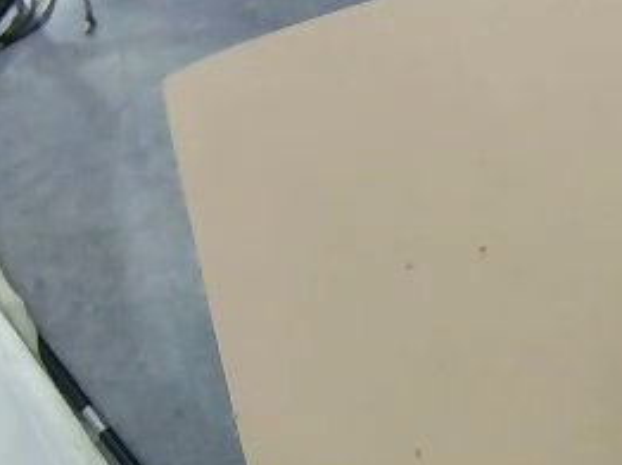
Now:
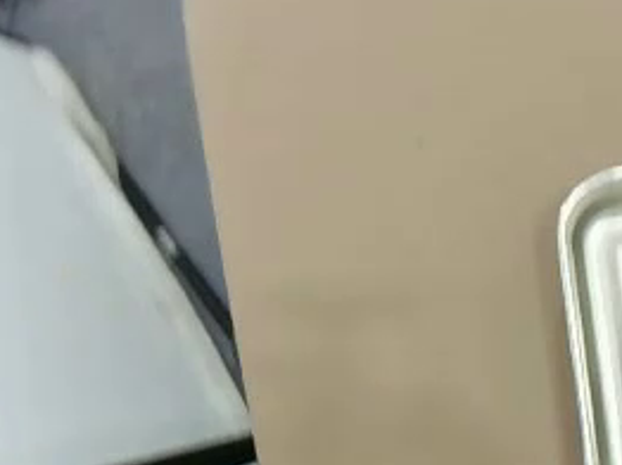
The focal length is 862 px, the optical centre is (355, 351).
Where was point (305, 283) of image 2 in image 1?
[344, 433]
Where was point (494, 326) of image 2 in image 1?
out of view
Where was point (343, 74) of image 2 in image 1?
[374, 169]
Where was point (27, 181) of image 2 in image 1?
out of view
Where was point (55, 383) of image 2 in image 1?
out of view
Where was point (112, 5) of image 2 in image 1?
[27, 163]
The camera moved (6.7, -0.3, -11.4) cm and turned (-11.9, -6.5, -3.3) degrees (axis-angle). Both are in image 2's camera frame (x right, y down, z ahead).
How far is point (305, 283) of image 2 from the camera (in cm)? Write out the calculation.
Same point in image 1: (344, 433)
Lens distortion: small
Without the rotation = (344, 433) rotated by (11.9, 6.5, 3.3) degrees = (443, 255)
Disparity in x = 443 - 305 = 138 px
Pixels from centre = 443 - 355 = 88 px
Depth = (focal length × move right - pixels from centre × move ahead) / disparity = (862 × 6.7 - 88 × (-11.4)) / 138 = (5775.4 - (-1003.2)) / 138 = 6778.6 / 138 = 49.1 cm
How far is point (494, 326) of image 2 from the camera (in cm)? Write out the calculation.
Same point in image 1: out of view, so can't triangulate
Estimated depth ≈ 45.8 cm
